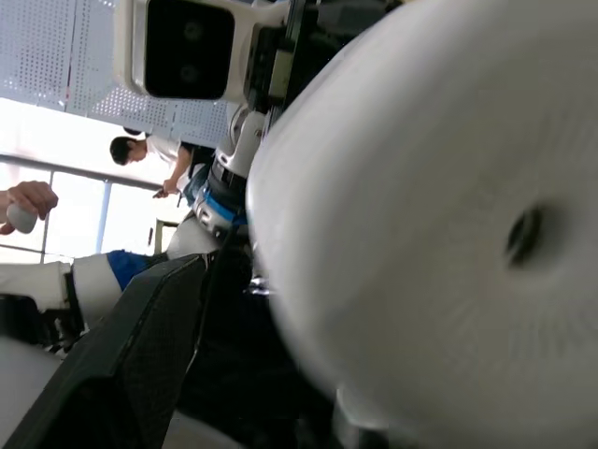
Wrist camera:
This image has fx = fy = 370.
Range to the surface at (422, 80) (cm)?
Maybe 6.3 centimetres.
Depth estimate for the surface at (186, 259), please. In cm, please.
About 9.7 centimetres from the camera.
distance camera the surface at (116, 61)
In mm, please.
I'd estimate 160 millimetres.
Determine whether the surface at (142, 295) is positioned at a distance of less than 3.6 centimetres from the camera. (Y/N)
N
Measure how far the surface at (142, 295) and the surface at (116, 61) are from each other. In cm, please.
My estimate is 13.3 centimetres.
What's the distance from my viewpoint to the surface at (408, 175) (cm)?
About 6.9 centimetres from the camera.
